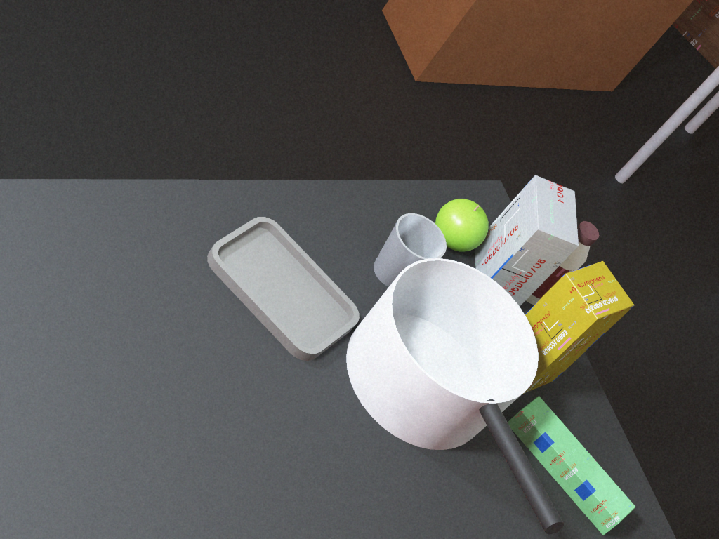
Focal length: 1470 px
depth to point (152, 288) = 1.68 m
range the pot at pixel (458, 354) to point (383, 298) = 0.18 m
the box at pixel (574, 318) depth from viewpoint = 1.76 m
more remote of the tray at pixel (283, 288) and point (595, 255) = point (595, 255)
